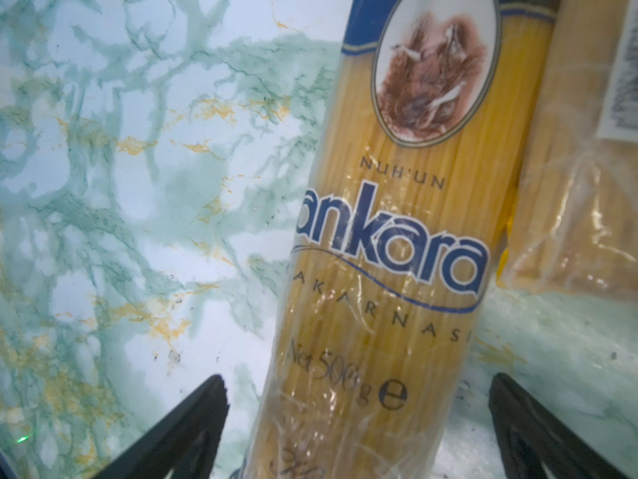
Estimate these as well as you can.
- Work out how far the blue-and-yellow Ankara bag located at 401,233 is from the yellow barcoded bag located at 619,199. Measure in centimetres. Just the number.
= 5.6
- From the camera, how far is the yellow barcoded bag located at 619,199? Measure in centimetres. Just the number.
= 5.8
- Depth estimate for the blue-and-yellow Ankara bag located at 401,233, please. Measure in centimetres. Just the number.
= 8.4
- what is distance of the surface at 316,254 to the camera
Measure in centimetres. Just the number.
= 9.6
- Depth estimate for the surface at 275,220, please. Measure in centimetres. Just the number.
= 14.3
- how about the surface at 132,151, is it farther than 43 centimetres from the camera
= No
